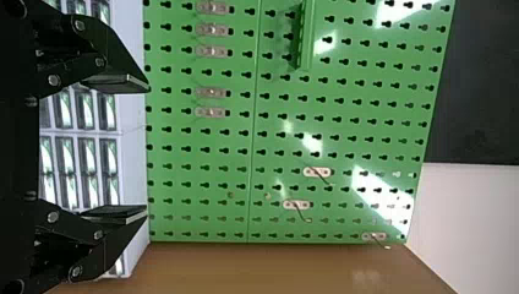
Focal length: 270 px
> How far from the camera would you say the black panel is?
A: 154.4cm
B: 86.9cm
B
